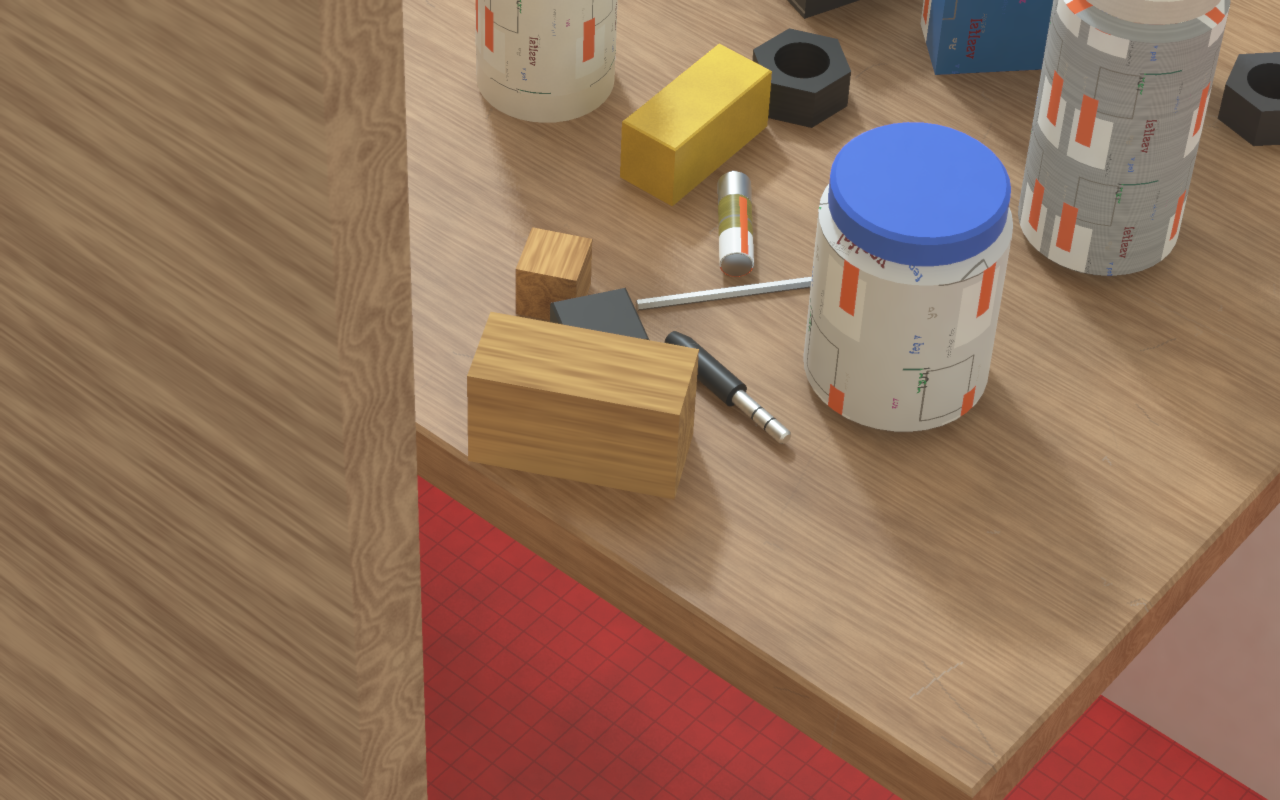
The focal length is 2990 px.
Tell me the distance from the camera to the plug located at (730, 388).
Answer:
46.6in
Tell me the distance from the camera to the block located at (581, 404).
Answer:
44.4in
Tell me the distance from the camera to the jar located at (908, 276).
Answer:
44.0in
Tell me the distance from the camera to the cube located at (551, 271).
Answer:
47.4in
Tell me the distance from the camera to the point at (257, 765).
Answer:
26.9in
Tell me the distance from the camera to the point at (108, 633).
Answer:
27.4in
